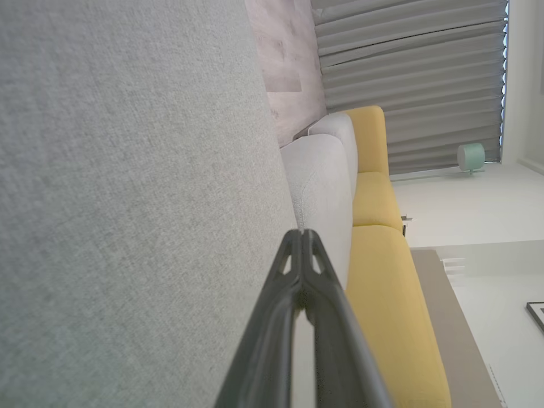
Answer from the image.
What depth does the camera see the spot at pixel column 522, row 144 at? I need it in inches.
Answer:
112.9
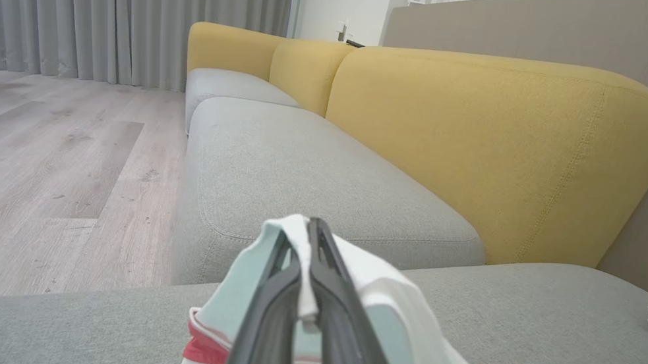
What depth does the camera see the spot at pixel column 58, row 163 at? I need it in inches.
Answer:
47.8
